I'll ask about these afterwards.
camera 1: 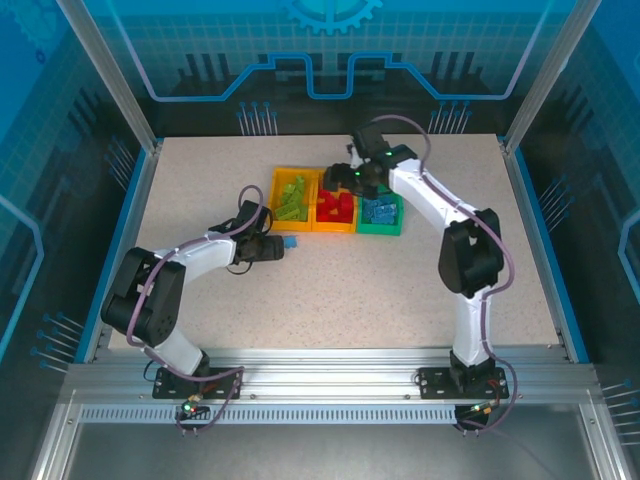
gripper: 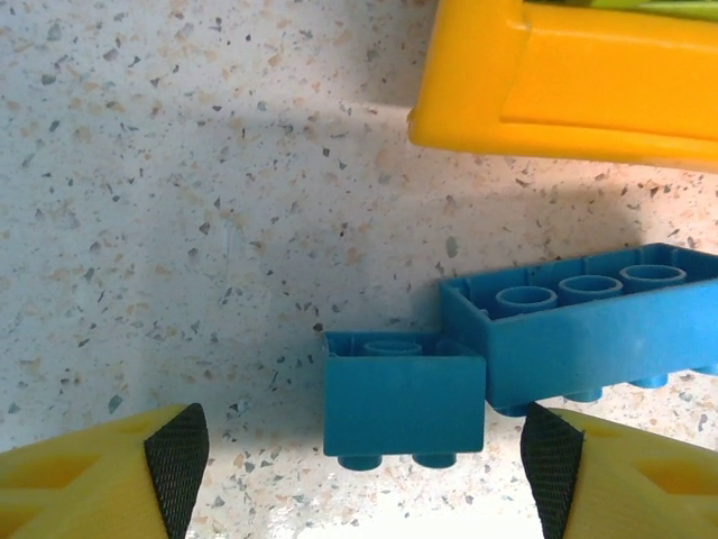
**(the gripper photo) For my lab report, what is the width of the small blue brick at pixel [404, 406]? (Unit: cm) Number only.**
3.2

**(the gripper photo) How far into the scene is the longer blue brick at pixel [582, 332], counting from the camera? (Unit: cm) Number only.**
8.8

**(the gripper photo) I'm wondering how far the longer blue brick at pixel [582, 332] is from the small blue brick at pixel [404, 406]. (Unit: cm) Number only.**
3.9

